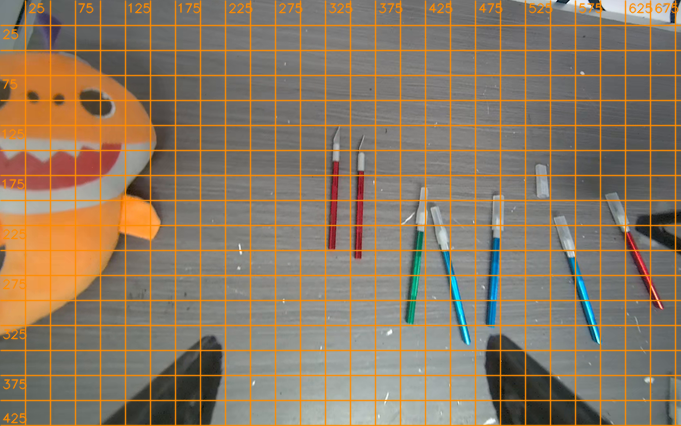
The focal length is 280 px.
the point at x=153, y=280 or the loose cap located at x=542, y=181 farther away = loose cap located at x=542, y=181
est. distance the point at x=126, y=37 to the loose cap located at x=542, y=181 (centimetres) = 53.5
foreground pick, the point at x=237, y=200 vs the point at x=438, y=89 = point at x=237, y=200
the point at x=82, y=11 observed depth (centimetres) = 32.2
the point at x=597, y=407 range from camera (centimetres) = 30.9
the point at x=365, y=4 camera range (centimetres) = 37.6
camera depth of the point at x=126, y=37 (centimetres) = 32.2
